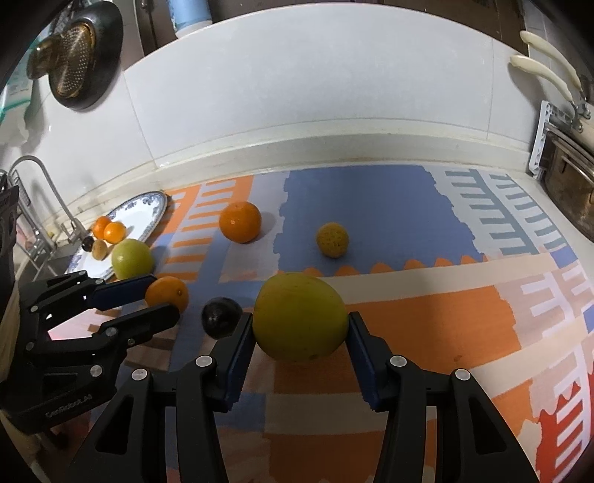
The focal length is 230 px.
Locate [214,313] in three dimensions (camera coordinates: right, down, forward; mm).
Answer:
(-56, 37, 136)

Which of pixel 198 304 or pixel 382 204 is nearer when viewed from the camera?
pixel 198 304

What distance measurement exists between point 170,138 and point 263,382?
0.371 meters

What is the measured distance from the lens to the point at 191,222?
10.12 inches

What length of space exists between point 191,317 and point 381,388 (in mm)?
151

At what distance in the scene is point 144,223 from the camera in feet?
0.892

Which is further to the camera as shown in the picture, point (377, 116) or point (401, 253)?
point (377, 116)

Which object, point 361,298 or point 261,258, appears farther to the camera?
point 261,258

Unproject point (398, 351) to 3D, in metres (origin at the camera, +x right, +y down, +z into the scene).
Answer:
(0.061, 0.060, 0.125)

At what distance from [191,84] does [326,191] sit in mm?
255

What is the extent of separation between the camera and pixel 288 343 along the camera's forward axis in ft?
0.307

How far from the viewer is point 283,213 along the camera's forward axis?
0.238m

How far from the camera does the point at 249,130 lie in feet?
0.971

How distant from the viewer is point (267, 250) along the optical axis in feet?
0.667

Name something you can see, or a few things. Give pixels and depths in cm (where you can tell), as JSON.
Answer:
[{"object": "patterned mat", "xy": [427, 320], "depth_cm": 13.5}, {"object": "yellow-green apple", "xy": [300, 316], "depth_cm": 9.3}, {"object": "sink tap", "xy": [57, 193]}]

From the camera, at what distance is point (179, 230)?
0.822ft

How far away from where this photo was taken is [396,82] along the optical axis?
0.228 metres

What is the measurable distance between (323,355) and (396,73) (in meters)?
0.340
